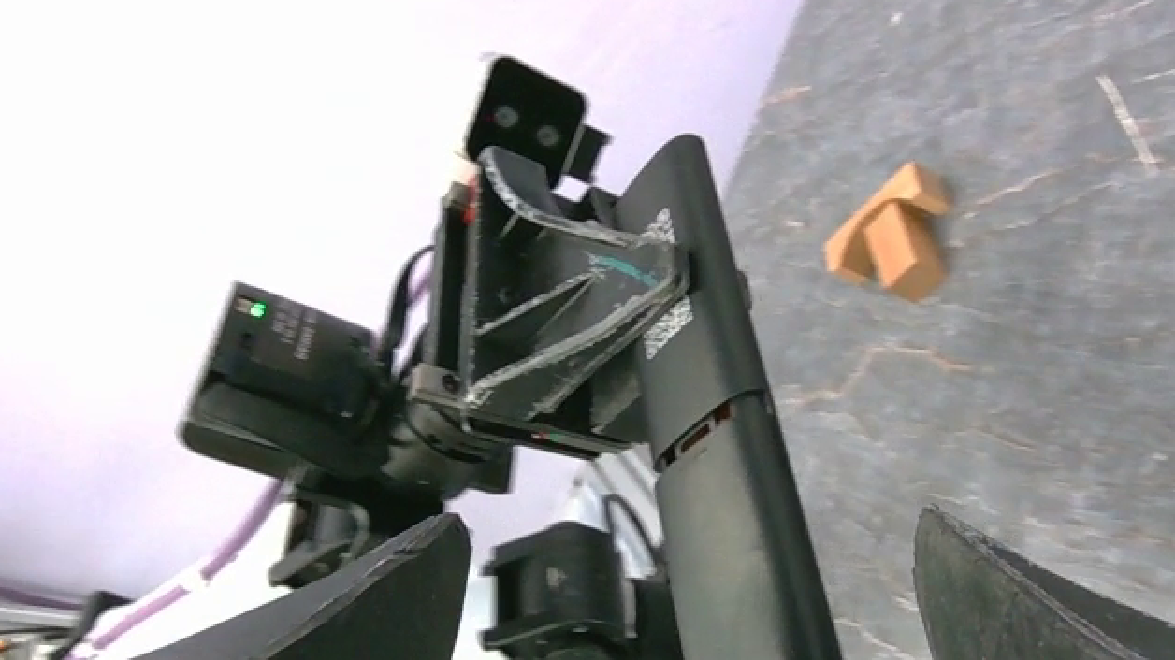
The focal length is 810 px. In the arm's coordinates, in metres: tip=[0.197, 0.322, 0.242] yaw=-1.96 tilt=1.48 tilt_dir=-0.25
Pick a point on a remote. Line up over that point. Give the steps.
Remote: at (730, 502)
Spot straight below the gripper: (790, 557)
Error right in the picture ≈ -0.011 m
Error up in the picture ≈ 0.015 m
Picture right, in the arm's axes = (cos(yaw), sin(yaw)) = (cos(-1.96), sin(-1.96)) = (-0.379, -0.925)
Picture up, in the arm's axes = (-sin(yaw), cos(yaw)) = (0.925, -0.379)
Move = error right × picture right + error up × picture up = -0.011 × (-0.379, -0.925) + 0.015 × (0.925, -0.379) = (0.018, 0.004) m
Target = tip + move = (0.197, 0.322) + (0.018, 0.004) = (0.215, 0.326) m
Length of the move = √(0.018² + 0.004²) = 0.018 m
Already lined up (within 0.02 m)? 0.018 < 0.02, so yes
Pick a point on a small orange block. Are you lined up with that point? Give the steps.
Small orange block: at (887, 230)
Spot straight below the gripper: (790, 557)
Error right in the picture ≈ -0.104 m (as if seen from straight overhead; perspective puts the point's pixel right of the landing spot)
Error up in the picture ≈ 0.266 m
Picture right, in the arm's axes = (cos(yaw), sin(yaw)) = (cos(-1.96), sin(-1.96)) = (-0.379, -0.925)
Picture up, in the arm's axes = (-sin(yaw), cos(yaw)) = (0.925, -0.379)
Move = error right × picture right + error up × picture up = -0.104 × (-0.379, -0.925) + 0.266 × (0.925, -0.379) = (0.285, -0.005) m
Target = tip + move = (0.197, 0.322) + (0.285, -0.005) = (0.482, 0.317) m
Length of the move = √(0.285² + (-0.005)²) = 0.285 m
Lined up (within 0.02 m)? 0.285 ≥ 0.02, so no
